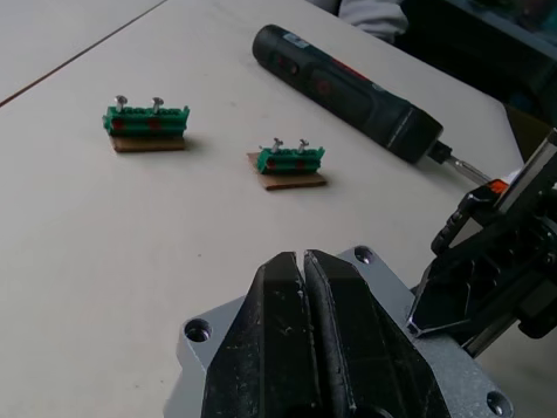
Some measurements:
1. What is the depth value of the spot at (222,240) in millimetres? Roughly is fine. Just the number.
239
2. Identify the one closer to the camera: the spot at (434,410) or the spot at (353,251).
spot at (434,410)
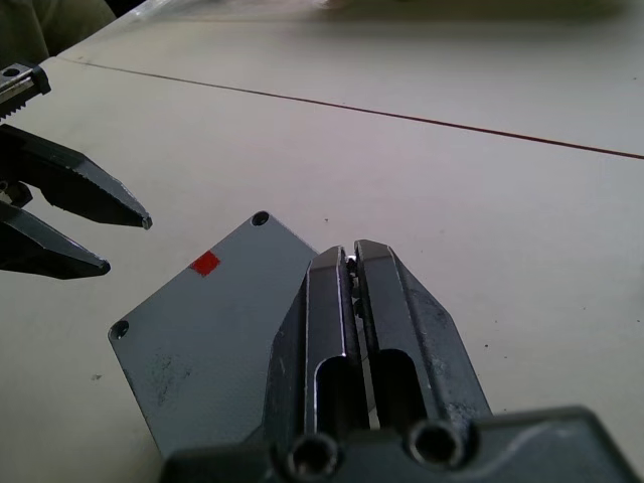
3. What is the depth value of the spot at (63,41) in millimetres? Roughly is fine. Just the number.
731
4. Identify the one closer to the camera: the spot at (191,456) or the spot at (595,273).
spot at (191,456)
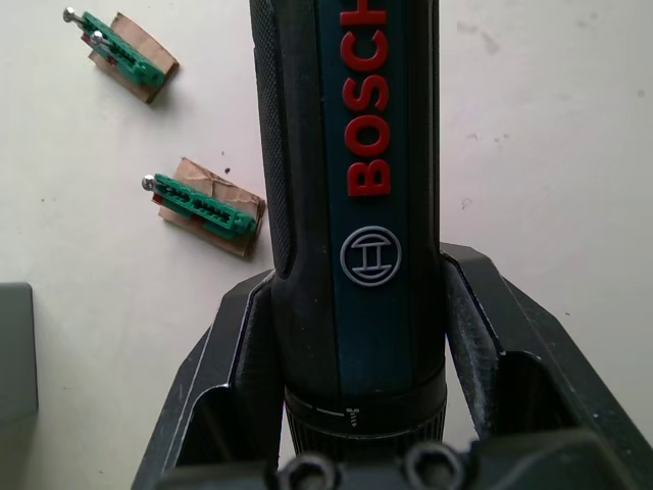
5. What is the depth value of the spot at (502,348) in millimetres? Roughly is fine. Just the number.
61
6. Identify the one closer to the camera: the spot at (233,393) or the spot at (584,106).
spot at (233,393)
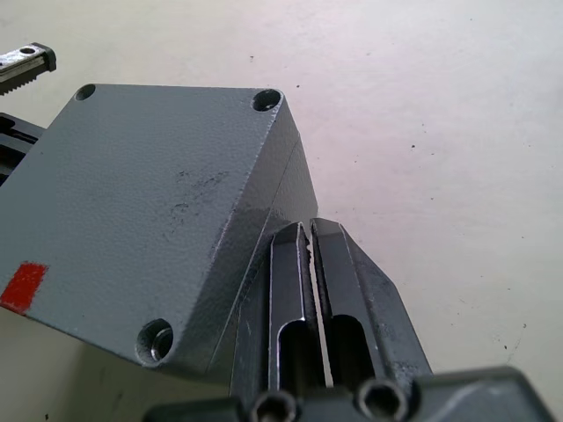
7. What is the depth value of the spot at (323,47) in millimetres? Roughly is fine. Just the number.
186
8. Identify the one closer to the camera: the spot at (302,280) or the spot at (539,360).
spot at (302,280)
